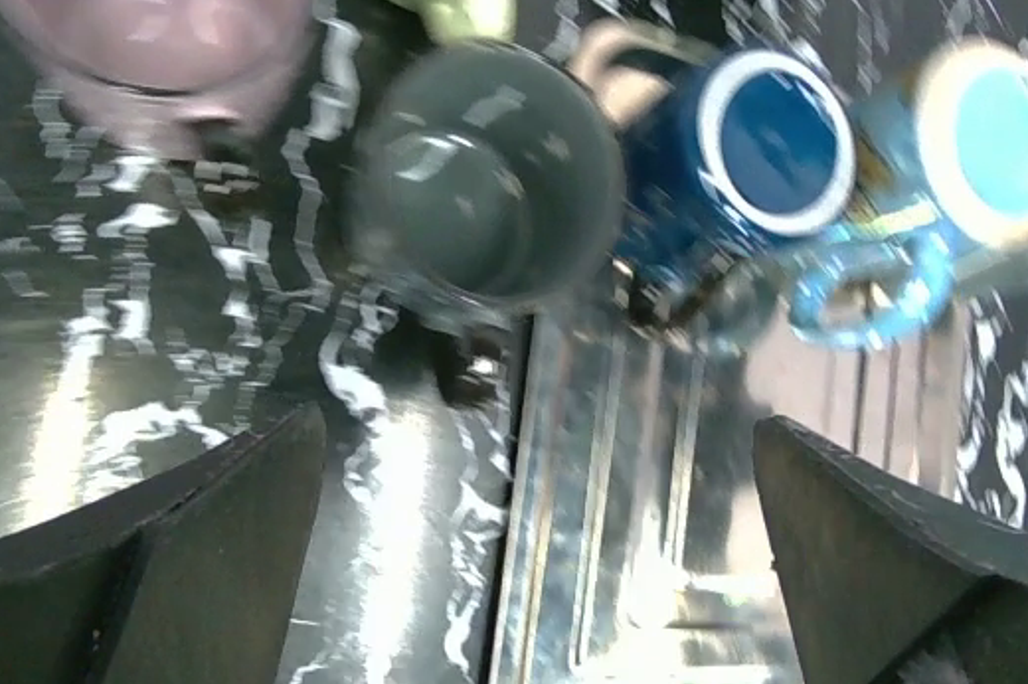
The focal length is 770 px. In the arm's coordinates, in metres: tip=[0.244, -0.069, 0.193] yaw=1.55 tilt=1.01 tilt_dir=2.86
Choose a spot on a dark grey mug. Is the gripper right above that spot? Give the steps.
Dark grey mug: pixel (485, 202)
Spot straight below the gripper: (376, 409)
Offset right in the picture: about 0.045 m
Offset up in the picture: about 0.091 m
Picture right, in the arm's axes = (cos(yaw), sin(yaw)) = (cos(1.55), sin(1.55)) = (0.021, 1.000)
Picture up, in the arm's axes = (-sin(yaw), cos(yaw)) = (-1.000, 0.021)
Move = offset right * picture right + offset up * picture up = 0.045 * (0.021, 1.000) + 0.091 * (-1.000, 0.021) = (-0.090, 0.047) m
Goal = tip + move = (0.244, -0.069) + (-0.090, 0.047) = (0.154, -0.022) m
Length of the move = sqrt((-0.090)^2 + 0.047^2) = 0.102 m
Lined up (within 0.02 m)? 0.102 >= 0.02, so no
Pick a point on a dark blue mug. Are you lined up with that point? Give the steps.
Dark blue mug: pixel (740, 163)
Spot straight below the gripper: (376, 409)
Offset right in the picture: about 0.120 m
Offset up in the picture: about 0.096 m
Picture right, in the arm's axes = (cos(yaw), sin(yaw)) = (cos(1.55), sin(1.55)) = (0.021, 1.000)
Picture up, in the arm's axes = (-sin(yaw), cos(yaw)) = (-1.000, 0.021)
Move = offset right * picture right + offset up * picture up = 0.120 * (0.021, 1.000) + 0.096 * (-1.000, 0.021) = (-0.093, 0.122) m
Goal = tip + move = (0.244, -0.069) + (-0.093, 0.122) = (0.151, 0.053) m
Length of the move = sqrt((-0.093)^2 + 0.122^2) = 0.153 m
Lined up (within 0.02 m)? 0.153 >= 0.02, so no
